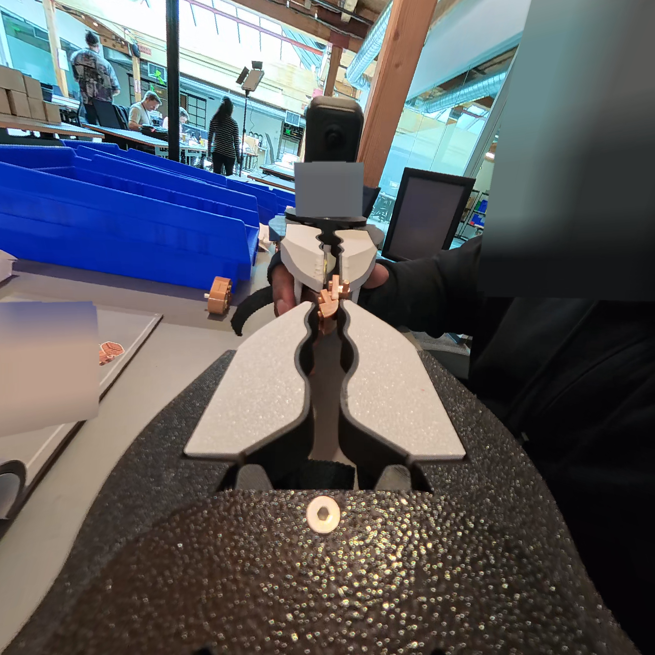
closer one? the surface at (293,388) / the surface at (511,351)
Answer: Of the surface at (293,388) and the surface at (511,351), the lower depth value goes to the surface at (293,388).
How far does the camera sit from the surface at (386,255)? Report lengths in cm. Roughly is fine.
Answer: From the viewpoint of this photo, the surface at (386,255) is 108 cm away.
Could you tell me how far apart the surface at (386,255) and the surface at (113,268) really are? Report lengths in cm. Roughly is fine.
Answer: The estimated distance from the surface at (113,268) to the surface at (386,255) is 92 cm.
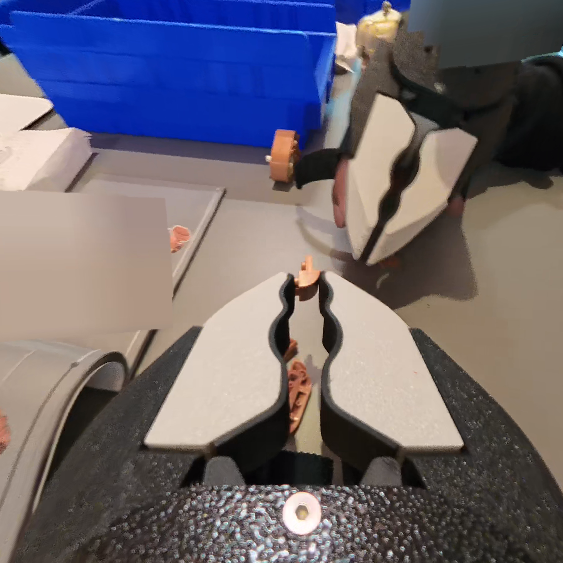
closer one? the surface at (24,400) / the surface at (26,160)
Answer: Of the surface at (24,400) and the surface at (26,160), the lower depth value goes to the surface at (24,400).
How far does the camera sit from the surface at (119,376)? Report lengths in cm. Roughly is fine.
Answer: From the viewpoint of this photo, the surface at (119,376) is 18 cm away.
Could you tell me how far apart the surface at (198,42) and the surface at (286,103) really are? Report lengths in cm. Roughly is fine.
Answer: The estimated distance from the surface at (286,103) to the surface at (198,42) is 8 cm.
